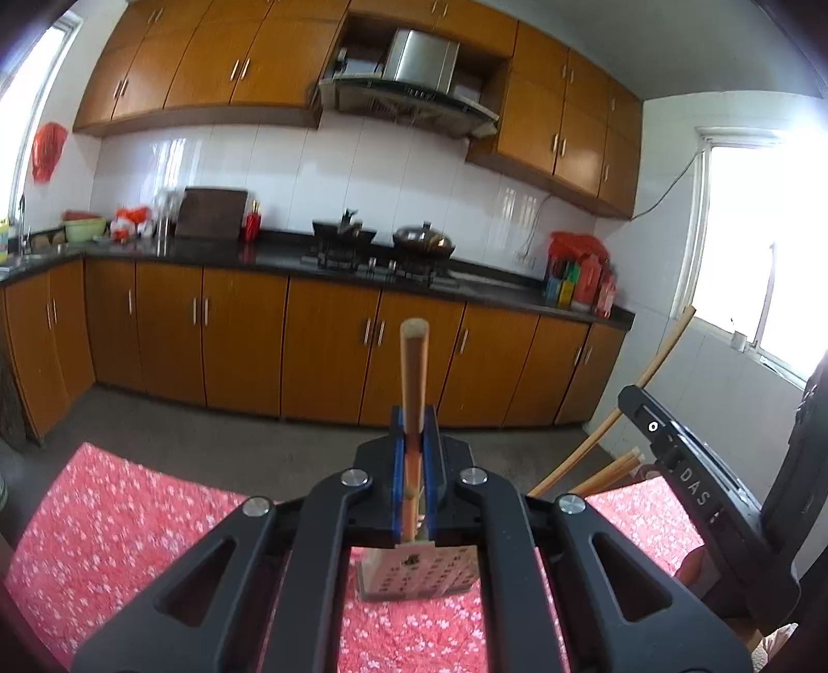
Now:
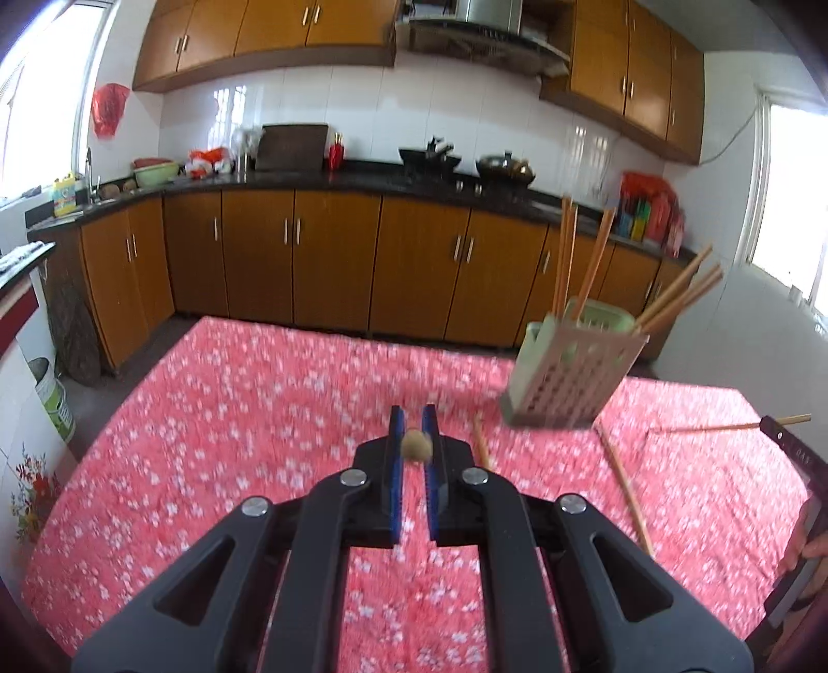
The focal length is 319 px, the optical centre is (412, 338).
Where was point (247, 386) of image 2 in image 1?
[115, 539]
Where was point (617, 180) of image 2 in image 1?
[544, 243]
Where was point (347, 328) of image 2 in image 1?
[259, 413]
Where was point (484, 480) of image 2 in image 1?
on the gripper
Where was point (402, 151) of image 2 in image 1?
[315, 225]
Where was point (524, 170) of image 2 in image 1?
[442, 242]
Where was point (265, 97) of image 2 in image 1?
[192, 154]
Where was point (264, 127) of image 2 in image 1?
[186, 190]
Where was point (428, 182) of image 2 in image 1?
[341, 258]
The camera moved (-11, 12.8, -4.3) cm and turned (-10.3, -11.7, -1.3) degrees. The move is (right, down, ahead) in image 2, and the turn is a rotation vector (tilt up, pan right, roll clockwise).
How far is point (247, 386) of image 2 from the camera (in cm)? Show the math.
In image 1: (115, 539)
Lens distortion: too large to triangulate
Estimated depth: about 32.6 cm
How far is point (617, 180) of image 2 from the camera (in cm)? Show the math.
In image 1: (544, 243)
Lens distortion: too large to triangulate
Estimated depth: about 163.2 cm
